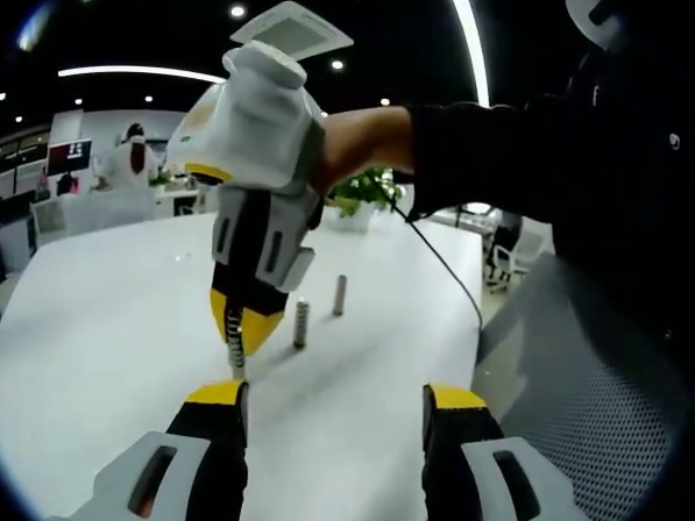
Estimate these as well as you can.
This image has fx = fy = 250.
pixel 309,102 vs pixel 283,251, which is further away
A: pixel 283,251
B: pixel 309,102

A

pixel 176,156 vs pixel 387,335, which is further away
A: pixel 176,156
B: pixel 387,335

B

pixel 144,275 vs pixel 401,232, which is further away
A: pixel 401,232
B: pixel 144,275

A

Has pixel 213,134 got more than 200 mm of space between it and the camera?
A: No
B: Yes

A

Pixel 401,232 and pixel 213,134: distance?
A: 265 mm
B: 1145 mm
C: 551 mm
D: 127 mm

B

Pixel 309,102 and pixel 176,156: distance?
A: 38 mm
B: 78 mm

B

